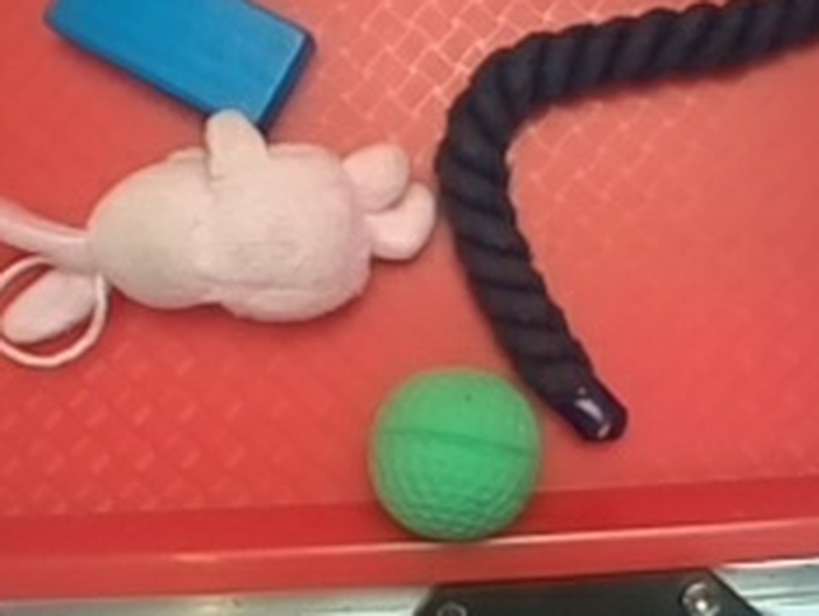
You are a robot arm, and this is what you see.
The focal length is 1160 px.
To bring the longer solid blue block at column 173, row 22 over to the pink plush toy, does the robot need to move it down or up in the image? down
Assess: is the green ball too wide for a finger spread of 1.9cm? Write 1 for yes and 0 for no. 1
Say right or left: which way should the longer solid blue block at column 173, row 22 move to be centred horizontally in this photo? right
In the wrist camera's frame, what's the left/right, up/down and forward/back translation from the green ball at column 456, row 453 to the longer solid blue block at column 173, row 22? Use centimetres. left by 6.8 / up by 9.8 / forward by 2.5
